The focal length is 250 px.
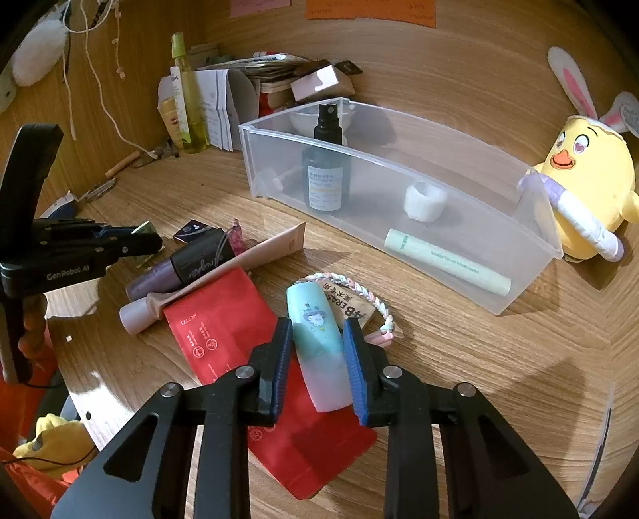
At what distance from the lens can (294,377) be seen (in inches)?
4.39

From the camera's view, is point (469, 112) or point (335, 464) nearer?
point (335, 464)

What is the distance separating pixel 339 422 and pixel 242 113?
0.369 metres

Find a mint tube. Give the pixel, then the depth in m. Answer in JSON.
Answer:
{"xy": [320, 343], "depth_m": 0.112}

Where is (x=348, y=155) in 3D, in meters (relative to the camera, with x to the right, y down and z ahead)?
(0.021, -0.069, 0.144)

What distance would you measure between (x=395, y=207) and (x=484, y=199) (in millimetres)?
168

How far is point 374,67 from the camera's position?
275mm

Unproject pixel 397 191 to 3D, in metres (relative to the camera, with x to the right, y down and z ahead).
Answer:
(0.050, -0.045, 0.140)

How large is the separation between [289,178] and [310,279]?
9.1 cm

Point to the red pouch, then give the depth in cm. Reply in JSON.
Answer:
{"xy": [223, 323], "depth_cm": 12.0}

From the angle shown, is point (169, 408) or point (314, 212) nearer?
point (169, 408)

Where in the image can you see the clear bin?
(531, 240)

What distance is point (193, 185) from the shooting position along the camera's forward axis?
267mm

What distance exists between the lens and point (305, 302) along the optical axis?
0.417 ft

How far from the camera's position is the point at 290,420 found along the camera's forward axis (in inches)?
3.93

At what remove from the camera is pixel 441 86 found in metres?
0.245

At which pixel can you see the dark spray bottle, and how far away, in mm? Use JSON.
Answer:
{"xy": [325, 175], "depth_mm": 169}

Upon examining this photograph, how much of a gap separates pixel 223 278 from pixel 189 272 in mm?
34

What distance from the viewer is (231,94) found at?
0.256 m

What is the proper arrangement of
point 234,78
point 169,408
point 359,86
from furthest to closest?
1. point 359,86
2. point 234,78
3. point 169,408

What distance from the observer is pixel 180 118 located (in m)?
0.295
